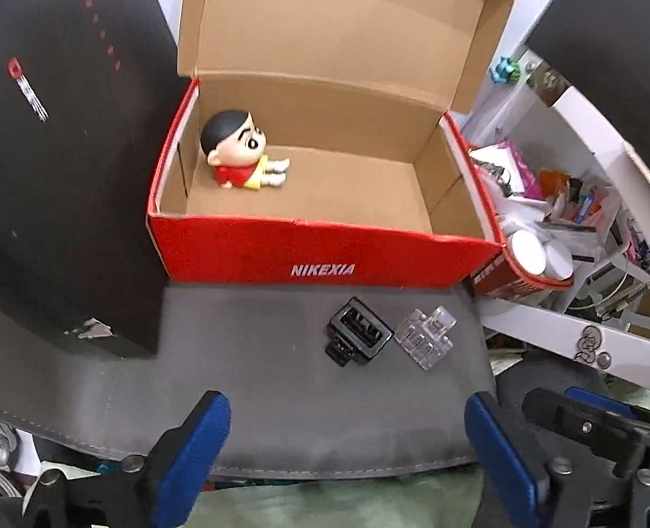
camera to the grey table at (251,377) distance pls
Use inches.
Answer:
Around 10.5 in.
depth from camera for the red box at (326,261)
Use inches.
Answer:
Approximately 11.5 in.
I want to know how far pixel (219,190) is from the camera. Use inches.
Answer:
The depth is 14.5 in.
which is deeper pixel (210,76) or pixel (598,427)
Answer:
Pixel (210,76), it's more distant.
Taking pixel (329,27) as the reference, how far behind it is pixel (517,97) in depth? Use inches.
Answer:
Close to 2.3 in.
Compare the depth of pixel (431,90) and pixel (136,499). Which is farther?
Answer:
Pixel (431,90), I'd say.
